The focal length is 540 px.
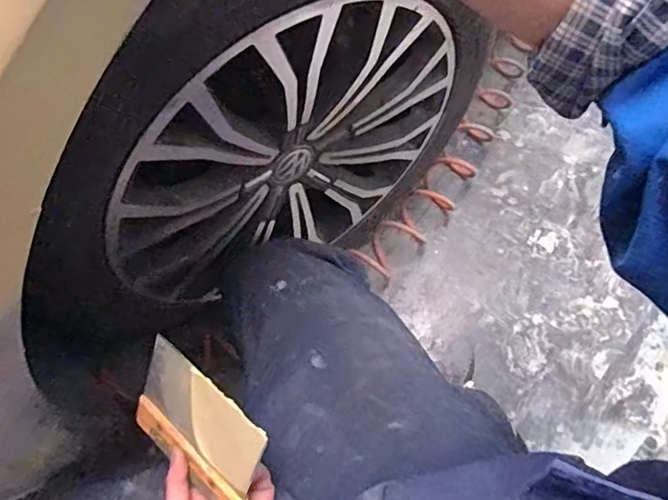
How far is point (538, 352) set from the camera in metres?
0.924

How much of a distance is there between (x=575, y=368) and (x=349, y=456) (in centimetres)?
53.0

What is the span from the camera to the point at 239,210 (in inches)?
26.28

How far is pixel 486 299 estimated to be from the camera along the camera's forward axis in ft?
3.126

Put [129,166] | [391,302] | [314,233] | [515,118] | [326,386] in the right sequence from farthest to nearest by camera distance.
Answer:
[515,118], [391,302], [314,233], [326,386], [129,166]

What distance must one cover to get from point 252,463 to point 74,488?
33.2 cm

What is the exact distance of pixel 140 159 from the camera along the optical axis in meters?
0.486

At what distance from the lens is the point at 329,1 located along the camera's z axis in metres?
0.471

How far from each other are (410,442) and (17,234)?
0.406m

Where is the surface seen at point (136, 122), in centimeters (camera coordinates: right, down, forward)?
(-16.9, -10.9, 45.0)

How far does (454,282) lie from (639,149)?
0.729 metres

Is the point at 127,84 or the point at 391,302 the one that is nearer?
the point at 127,84

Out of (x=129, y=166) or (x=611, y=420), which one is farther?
(x=611, y=420)

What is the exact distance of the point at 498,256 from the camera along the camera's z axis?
98.0 centimetres

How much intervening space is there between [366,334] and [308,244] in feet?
0.532

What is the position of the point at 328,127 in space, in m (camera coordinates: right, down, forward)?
(-0.007, -0.151, 0.652)

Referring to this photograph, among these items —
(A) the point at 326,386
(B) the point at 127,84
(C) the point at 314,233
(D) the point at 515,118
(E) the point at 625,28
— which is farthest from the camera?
(D) the point at 515,118

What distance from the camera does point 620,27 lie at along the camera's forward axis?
22.3 centimetres

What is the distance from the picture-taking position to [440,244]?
0.992 metres

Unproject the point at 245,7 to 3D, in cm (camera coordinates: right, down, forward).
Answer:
(-7.2, -19.9, 42.8)

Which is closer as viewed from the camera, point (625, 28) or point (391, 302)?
point (625, 28)

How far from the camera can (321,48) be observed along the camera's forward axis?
511 millimetres

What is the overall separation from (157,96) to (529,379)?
74.5 cm
